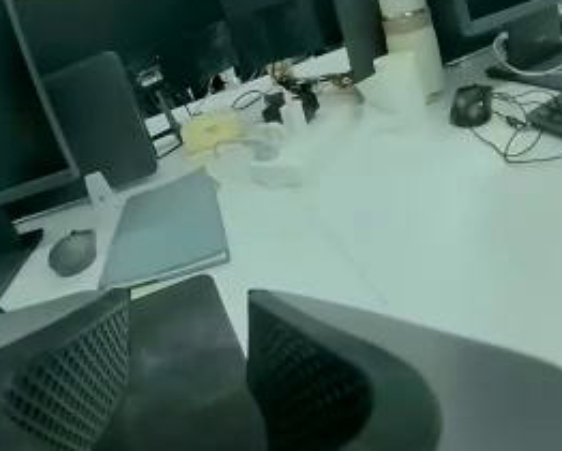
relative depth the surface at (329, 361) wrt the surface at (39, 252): -33.8cm
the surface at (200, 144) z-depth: 61.6cm
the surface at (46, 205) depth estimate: 52.3cm
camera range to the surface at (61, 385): 7.1cm
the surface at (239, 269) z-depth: 32.8cm
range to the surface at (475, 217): 30.3cm
